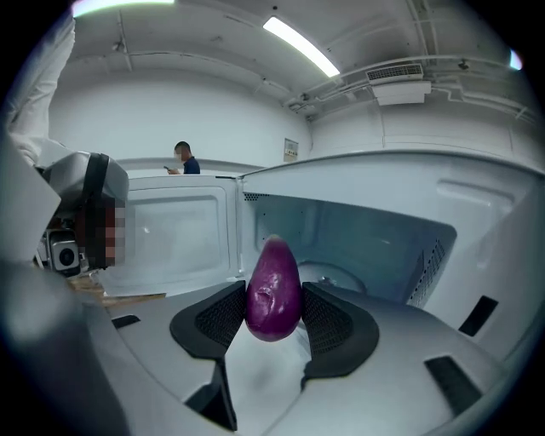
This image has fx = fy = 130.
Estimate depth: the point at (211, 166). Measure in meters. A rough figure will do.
The depth is 2.03 meters.
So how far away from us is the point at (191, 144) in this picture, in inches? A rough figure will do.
The point at (191, 144) sits about 67 inches away.
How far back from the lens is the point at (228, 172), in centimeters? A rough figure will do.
Somewhere near 223 centimeters.
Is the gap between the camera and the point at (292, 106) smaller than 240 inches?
Yes
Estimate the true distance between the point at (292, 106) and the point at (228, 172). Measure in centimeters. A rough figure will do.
Just about 218 centimeters.
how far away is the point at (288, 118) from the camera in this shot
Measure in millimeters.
Close to 2556 millimeters.
